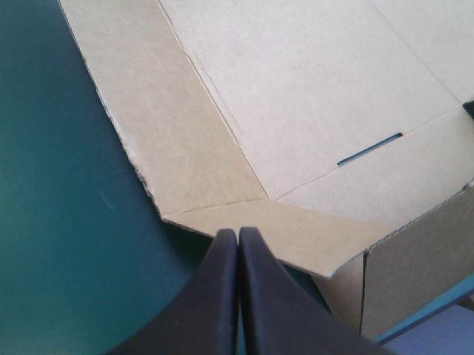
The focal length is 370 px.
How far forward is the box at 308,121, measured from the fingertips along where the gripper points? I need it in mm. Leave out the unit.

177

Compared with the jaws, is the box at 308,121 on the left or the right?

right

